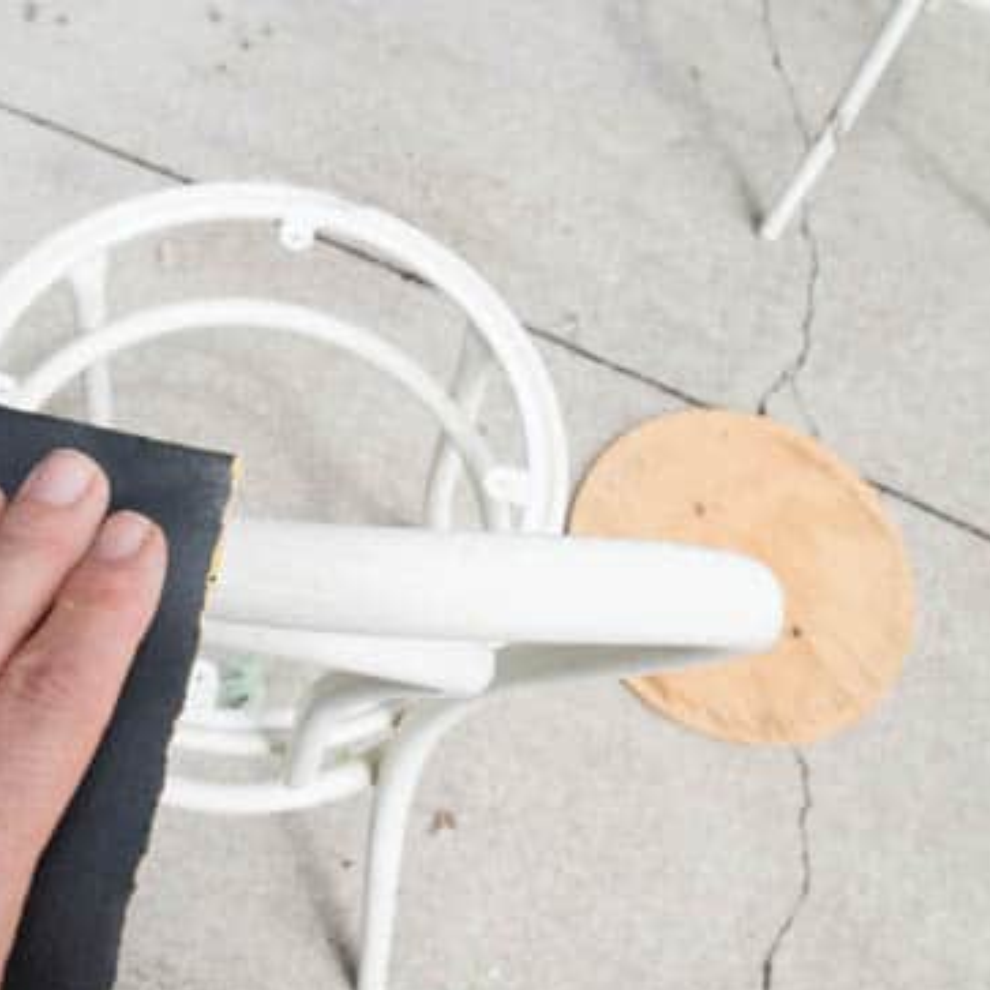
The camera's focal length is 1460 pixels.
Tell me how wide the wooden circle near column 795, row 544 is.
a: 34.2 centimetres
b: 13.3 centimetres
c: 21.3 centimetres

a

Estimate depth: the wooden circle near column 795, row 544.
a: 251.1 centimetres
b: 139.5 centimetres
c: 77.5 centimetres
d: 451.8 centimetres

b

How far is the wooden circle near column 795, row 544 away from the white chair leg near column 391, row 838?
a: 62.1 centimetres
b: 17.5 centimetres
c: 116.9 centimetres
d: 33.0 centimetres

a

